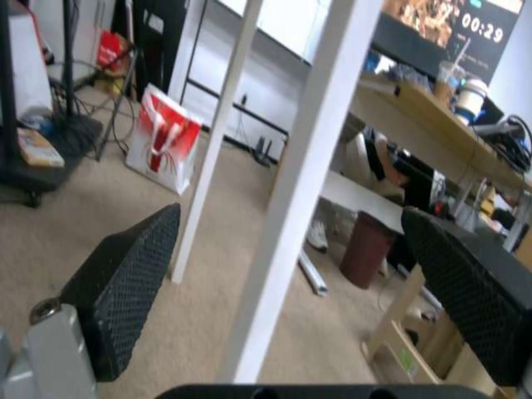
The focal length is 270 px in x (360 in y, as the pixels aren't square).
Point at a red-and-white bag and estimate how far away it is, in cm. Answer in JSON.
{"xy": [163, 146], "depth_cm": 130.2}
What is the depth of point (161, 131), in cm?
129.4
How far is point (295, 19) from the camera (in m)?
2.546
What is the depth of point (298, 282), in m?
1.225
